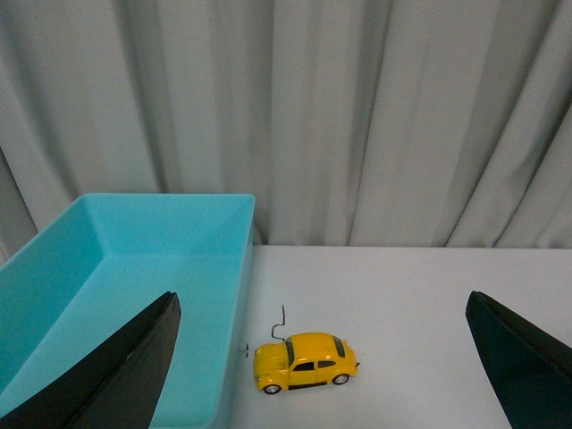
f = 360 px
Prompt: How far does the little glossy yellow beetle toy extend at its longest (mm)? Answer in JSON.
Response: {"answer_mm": 101}

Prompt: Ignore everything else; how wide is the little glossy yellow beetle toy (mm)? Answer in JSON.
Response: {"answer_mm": 51}

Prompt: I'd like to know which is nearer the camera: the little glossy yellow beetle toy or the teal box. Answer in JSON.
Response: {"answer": "little glossy yellow beetle toy"}

